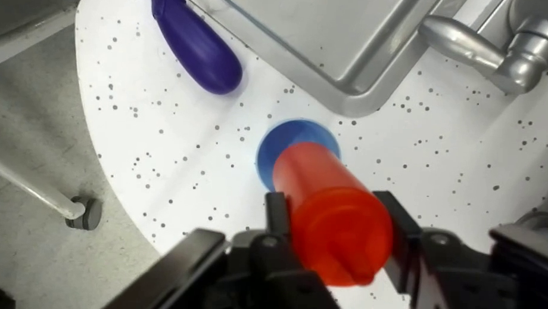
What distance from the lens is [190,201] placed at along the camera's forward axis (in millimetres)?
315

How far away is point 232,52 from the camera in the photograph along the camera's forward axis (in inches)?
11.12

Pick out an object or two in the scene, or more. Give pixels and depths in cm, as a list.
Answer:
- white counter [414,154]: 31.4 cm

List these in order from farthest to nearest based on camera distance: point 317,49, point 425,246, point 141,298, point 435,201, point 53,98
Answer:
point 53,98 > point 317,49 > point 435,201 > point 425,246 > point 141,298

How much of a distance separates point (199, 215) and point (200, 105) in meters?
0.080

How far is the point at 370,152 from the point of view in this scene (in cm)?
31.3

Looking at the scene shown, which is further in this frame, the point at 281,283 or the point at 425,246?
the point at 425,246

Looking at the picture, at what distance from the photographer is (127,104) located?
0.303m

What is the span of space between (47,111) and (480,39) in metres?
0.802

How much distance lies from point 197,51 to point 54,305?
848 millimetres

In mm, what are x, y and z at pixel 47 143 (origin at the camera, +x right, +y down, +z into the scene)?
(-447, -22, 848)

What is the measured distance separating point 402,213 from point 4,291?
1000mm

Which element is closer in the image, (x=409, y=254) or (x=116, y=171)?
(x=409, y=254)

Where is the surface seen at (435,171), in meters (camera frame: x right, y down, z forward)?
(0.115, 0.012, 0.316)

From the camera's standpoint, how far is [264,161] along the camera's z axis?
0.789ft

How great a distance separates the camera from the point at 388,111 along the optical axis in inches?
12.13

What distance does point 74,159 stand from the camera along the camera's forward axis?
854 mm

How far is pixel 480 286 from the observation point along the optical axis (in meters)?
0.096
